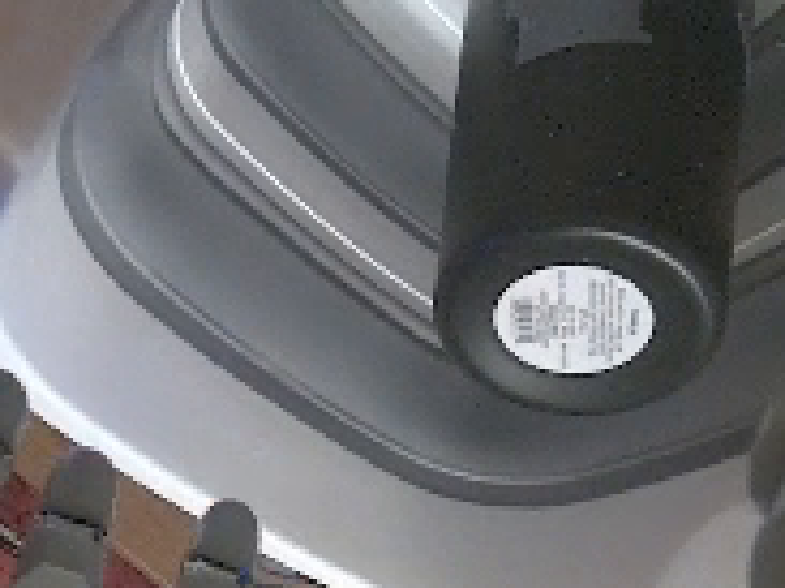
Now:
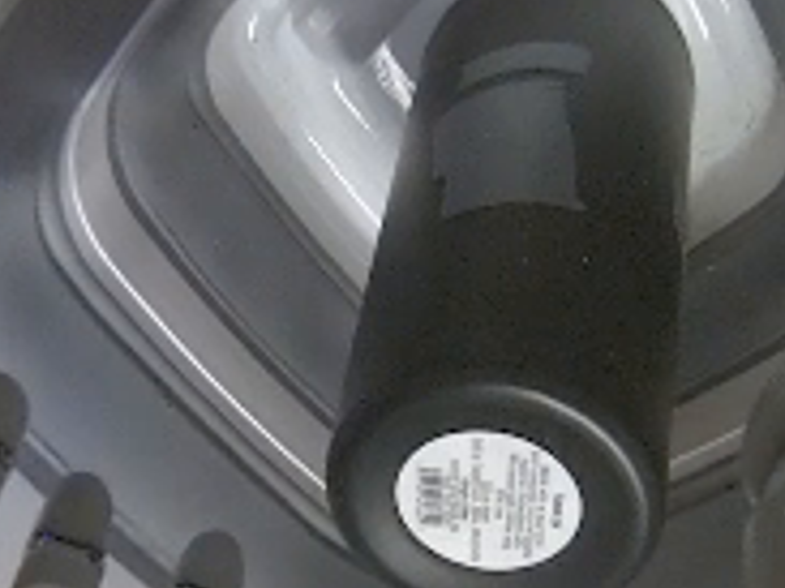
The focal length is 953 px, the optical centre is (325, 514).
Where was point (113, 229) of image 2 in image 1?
[219, 95]
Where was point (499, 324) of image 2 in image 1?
[575, 169]
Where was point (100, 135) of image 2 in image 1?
[197, 13]
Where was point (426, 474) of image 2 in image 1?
[518, 304]
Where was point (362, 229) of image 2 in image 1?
[439, 41]
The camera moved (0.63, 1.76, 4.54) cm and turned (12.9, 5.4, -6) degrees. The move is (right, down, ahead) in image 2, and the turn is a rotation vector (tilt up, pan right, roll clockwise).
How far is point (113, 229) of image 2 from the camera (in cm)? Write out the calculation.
In image 1: (219, 95)
Lens distortion: small, but non-square pixels can throw off triangulation
Depth ≈ 26.8 cm
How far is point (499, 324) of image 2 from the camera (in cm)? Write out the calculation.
In image 1: (575, 169)
Lens distortion: small, but non-square pixels can throw off triangulation
Depth ≈ 18.4 cm
